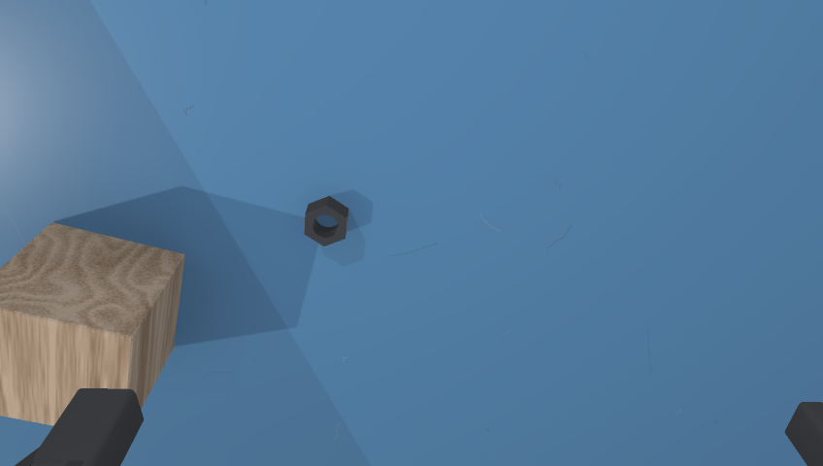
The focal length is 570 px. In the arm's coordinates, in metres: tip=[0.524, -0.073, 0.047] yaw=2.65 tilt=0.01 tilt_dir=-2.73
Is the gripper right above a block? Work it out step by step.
Block: pixel (83, 319)
Spot straight below the gripper: (433, 117)
Error right in the image ≈ -0.118 m
Error up in the image ≈ -0.055 m
Image right, in the arm's axes = (cos(yaw), sin(yaw)) = (cos(2.65), sin(2.65)) = (-0.882, 0.472)
Image up, in the arm's axes = (-sin(yaw), cos(yaw)) = (-0.472, -0.882)
Move = error right * image right + error up * image up = -0.118 * (-0.882, 0.472) + (-0.055) * (-0.472, -0.882) = (0.130, -0.007) m
Target = tip + move = (0.524, -0.073) + (0.130, -0.007) = (0.654, -0.080) m
Distance to move = sqrt(0.130^2 + (-0.007)^2) = 0.130 m
Lined up (within 0.02 m)? 0.130 >= 0.02, so no
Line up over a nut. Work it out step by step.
Nut: pixel (320, 230)
Spot straight below the gripper: (433, 117)
Error right in the image ≈ -0.043 m
Error up in the image ≈ -0.046 m
Image right, in the arm's axes = (cos(yaw), sin(yaw)) = (cos(2.65), sin(2.65)) = (-0.882, 0.472)
Image up, in the arm's axes = (-sin(yaw), cos(yaw)) = (-0.472, -0.882)
Move = error right * image right + error up * image up = -0.043 * (-0.882, 0.472) + (-0.046) * (-0.472, -0.882) = (0.060, 0.020) m
Target = tip + move = (0.524, -0.073) + (0.060, 0.020) = (0.584, -0.053) m
Distance to move = sqrt(0.060^2 + 0.020^2) = 0.063 m
Already lined up (within 0.02 m)? 0.063 >= 0.02, so no
